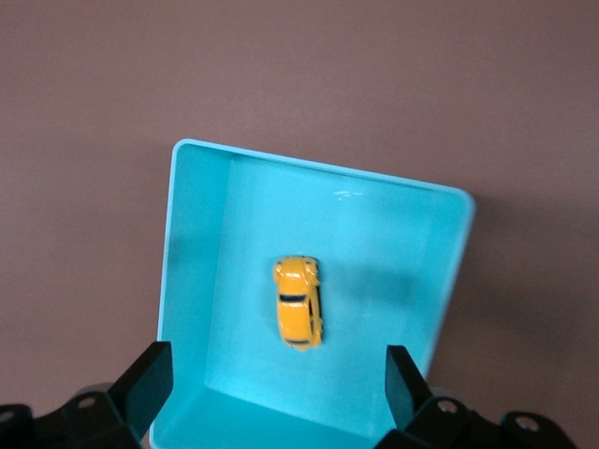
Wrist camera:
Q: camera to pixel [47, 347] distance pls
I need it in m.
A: 0.506 m
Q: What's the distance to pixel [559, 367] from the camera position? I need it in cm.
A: 36.6 cm
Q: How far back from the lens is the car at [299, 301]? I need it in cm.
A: 38.1 cm
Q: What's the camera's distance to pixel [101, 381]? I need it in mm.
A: 496 mm
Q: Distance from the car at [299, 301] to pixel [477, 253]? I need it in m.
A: 0.187 m
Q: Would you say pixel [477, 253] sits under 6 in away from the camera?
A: No
